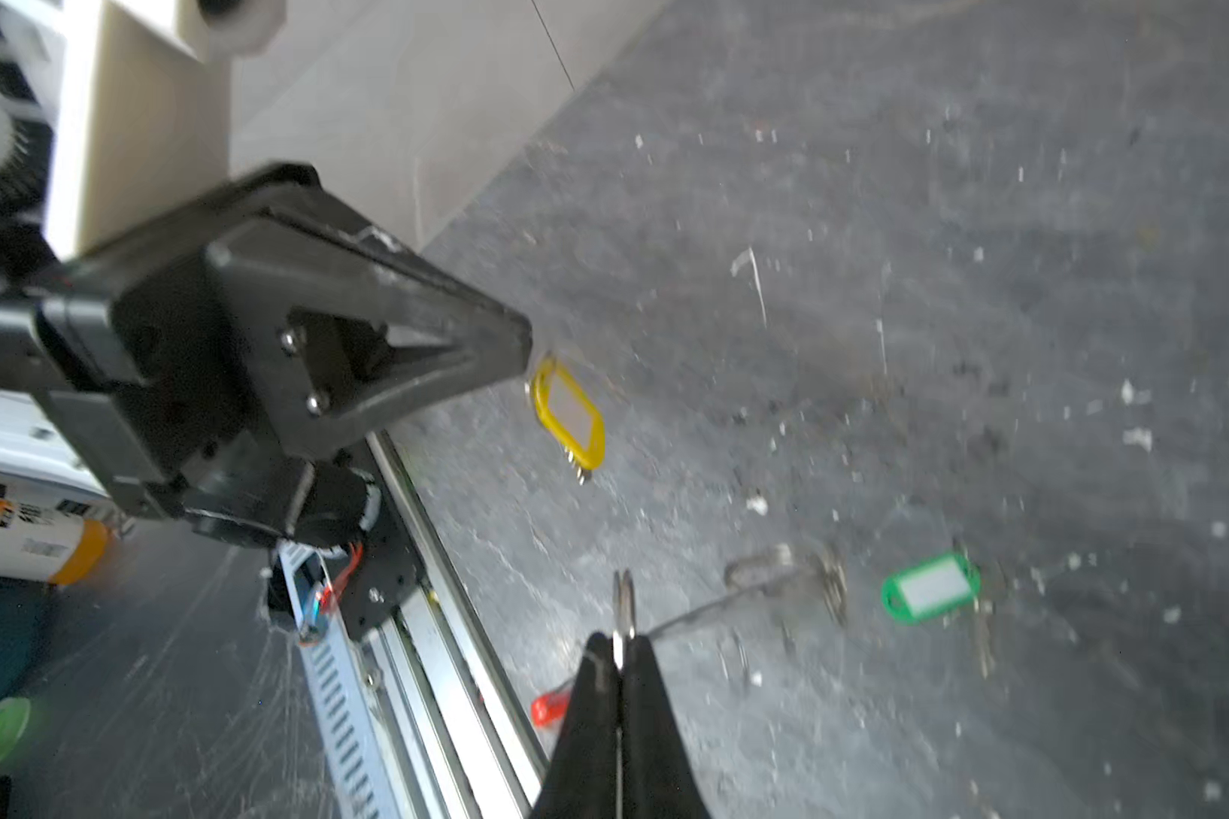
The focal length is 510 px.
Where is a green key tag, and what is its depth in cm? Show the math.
Position in the image: (937, 585)
Endpoints: (885, 607), (975, 570)
Apparent span = √((975 - 885)² + (607 - 570)²) = 97 px
Real span ≈ 4.9 cm
Distance from the camera = focal length × real span / apparent span = 510 × 4.9 / 97 = 25.8 cm
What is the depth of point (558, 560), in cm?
35.8
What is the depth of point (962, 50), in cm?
42.3
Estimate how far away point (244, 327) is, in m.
0.134
